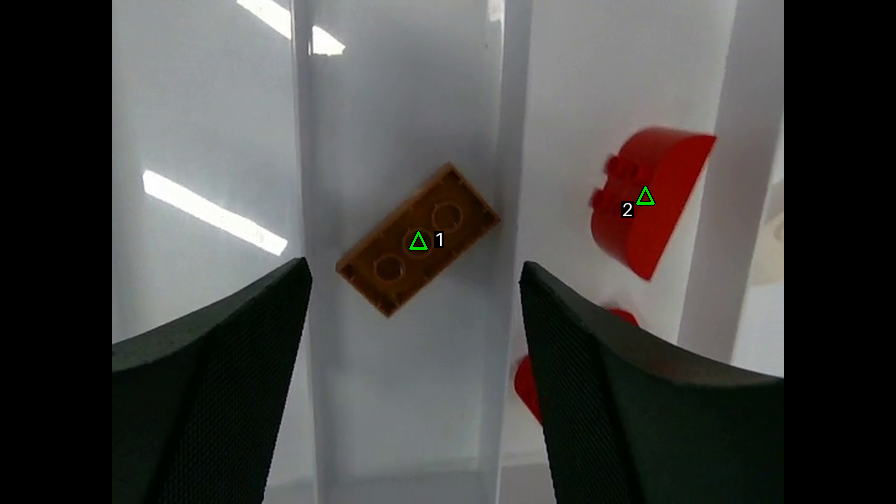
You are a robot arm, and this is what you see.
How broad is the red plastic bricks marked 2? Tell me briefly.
Looks like 3.6 cm.
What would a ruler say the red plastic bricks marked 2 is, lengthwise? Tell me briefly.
That's around 5.6 cm.
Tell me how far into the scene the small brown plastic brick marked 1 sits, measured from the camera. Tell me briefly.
Approximately 19.5 cm.
